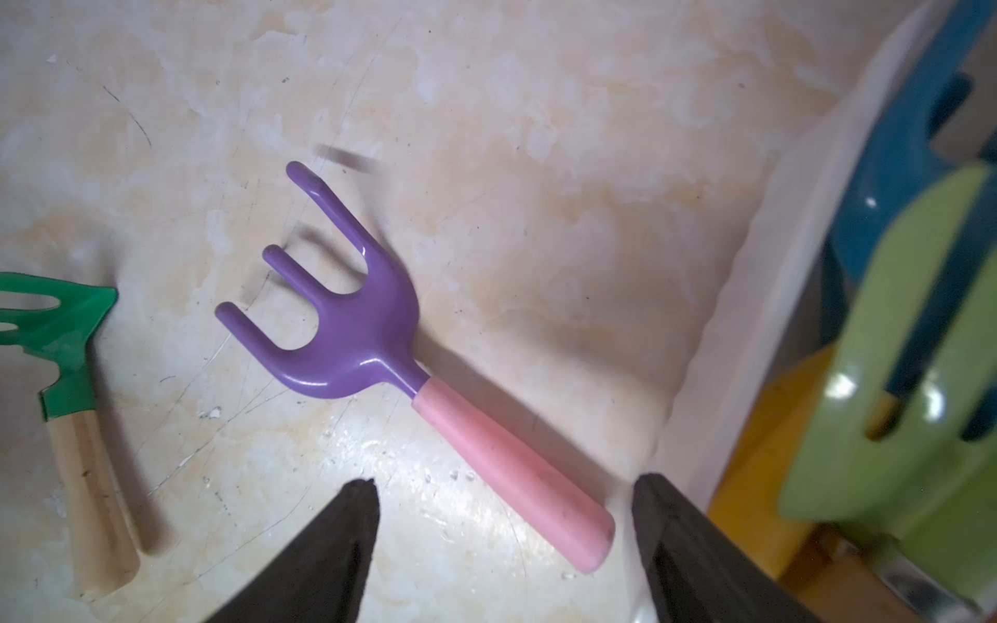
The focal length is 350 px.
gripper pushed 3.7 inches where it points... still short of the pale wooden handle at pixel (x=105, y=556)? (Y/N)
N
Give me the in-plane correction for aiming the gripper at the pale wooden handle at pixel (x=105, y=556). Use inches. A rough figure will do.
Left by 8 inches; down by 4 inches
